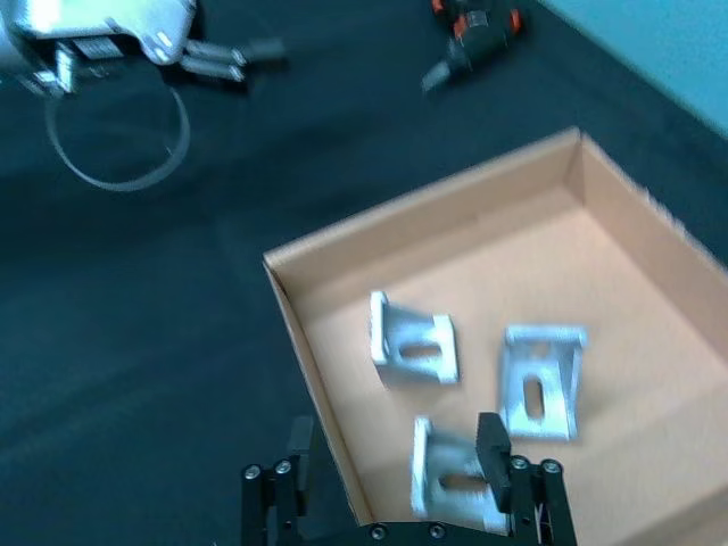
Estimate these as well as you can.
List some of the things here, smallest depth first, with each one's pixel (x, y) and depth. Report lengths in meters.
- silver metal bracket: [448, 484], 0.210 m
- silver metal bracket: [540, 365], 0.226 m
- silver metal bracket: [406, 345], 0.246 m
- brown cardboard box: [549, 231], 0.279 m
- black orange power drill: [480, 30], 0.352 m

